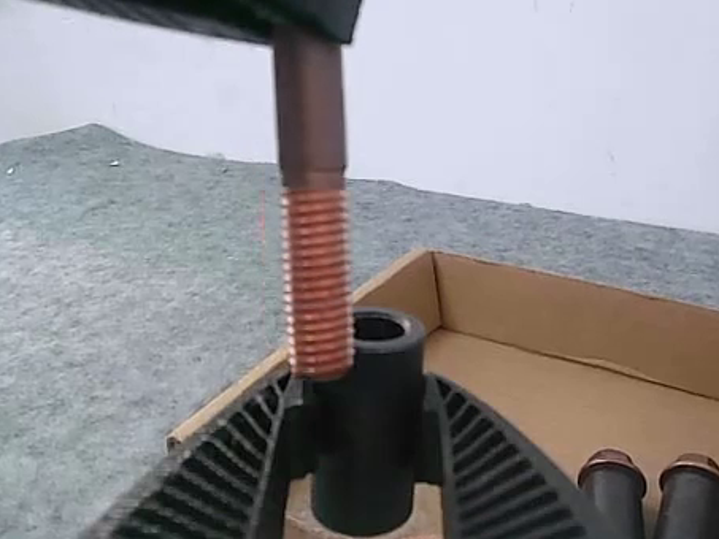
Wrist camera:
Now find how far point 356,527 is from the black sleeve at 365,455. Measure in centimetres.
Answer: 1.3 centimetres.
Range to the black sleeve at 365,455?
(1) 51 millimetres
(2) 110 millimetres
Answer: 2
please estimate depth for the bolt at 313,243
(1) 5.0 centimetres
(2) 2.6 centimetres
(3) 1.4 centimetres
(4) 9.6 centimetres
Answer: 4
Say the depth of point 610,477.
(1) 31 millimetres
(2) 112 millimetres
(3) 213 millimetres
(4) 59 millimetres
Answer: 3
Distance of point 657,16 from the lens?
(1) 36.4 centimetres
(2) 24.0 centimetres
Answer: 1
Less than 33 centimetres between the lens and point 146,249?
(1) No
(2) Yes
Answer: 1
